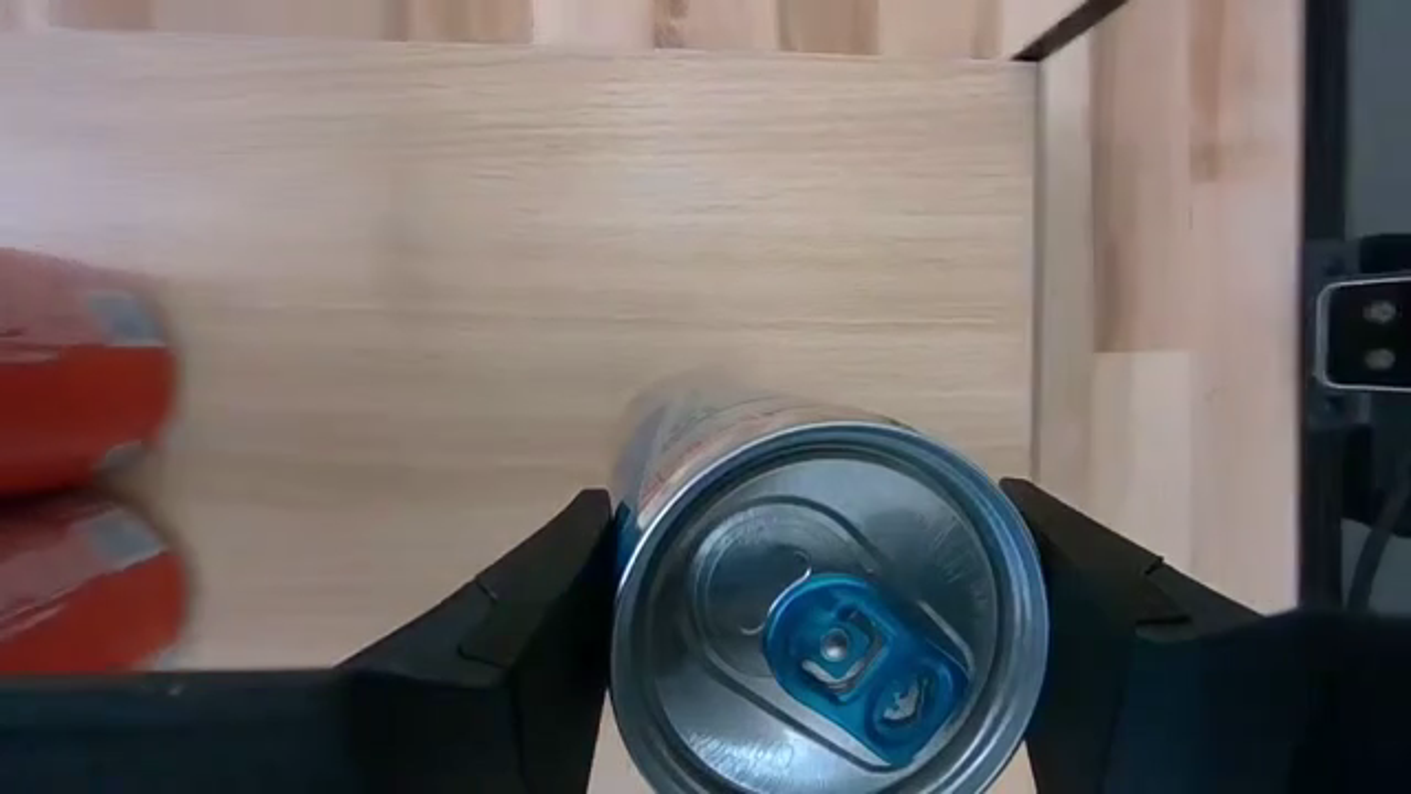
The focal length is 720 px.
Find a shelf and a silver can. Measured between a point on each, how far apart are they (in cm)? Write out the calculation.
Shelf: at (552, 287), depth ≈ 22.4 cm
Silver can: at (827, 578), depth ≈ 8.2 cm
Difference in the image plane ≈ 8.5 cm
Depth difference = 22.4 - 8.2 = 14.2 cm
Total distance = √(difference in the image plane² + depth difference²) = √(8.5² + 14.2²) = 16.5 cm
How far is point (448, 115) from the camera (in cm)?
21.7
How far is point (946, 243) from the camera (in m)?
0.236
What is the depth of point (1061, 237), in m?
0.283
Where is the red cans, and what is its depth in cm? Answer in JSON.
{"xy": [84, 592], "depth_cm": 17.7}
